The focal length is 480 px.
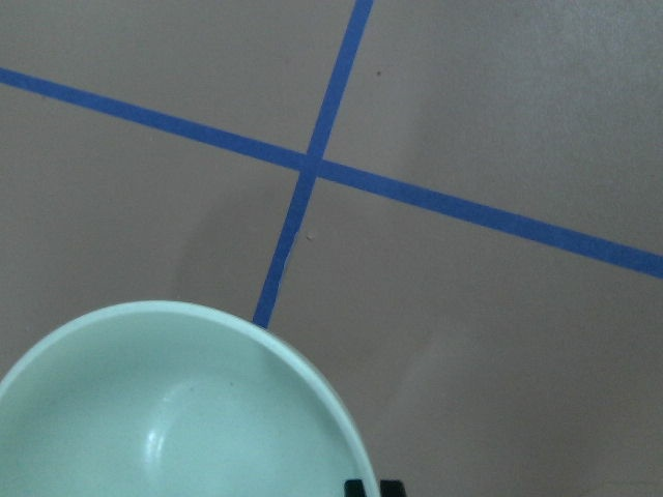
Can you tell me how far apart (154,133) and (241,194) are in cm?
7.1

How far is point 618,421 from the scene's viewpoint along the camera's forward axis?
0.728 ft

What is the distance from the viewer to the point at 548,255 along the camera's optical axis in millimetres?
233

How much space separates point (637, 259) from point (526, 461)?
0.360ft

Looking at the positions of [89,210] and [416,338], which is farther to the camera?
[89,210]

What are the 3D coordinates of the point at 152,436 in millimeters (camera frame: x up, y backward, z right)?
(-78, -196, -73)

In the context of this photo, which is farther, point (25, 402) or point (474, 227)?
point (474, 227)

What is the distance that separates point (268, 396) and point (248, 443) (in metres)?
0.022

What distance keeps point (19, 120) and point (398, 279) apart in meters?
0.276

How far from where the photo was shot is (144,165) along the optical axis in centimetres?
29.3

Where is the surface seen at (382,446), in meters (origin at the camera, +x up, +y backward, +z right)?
(-0.104, -0.248, 0.027)

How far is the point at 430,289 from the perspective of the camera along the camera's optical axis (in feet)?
0.807

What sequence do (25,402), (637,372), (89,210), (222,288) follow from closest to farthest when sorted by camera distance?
1. (25,402)
2. (637,372)
3. (222,288)
4. (89,210)

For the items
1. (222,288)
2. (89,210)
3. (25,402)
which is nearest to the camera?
(25,402)

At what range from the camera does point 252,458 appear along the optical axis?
19.1cm

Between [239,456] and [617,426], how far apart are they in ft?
0.567

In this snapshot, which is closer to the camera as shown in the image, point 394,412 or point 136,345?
point 136,345

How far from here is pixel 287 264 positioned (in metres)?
0.267

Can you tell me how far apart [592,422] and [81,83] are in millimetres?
353

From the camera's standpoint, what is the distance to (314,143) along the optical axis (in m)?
0.267

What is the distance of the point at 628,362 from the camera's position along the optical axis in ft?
0.728

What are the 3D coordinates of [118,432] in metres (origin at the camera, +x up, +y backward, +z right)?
(-0.075, -0.192, -0.086)

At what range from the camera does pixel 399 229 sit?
25.2cm
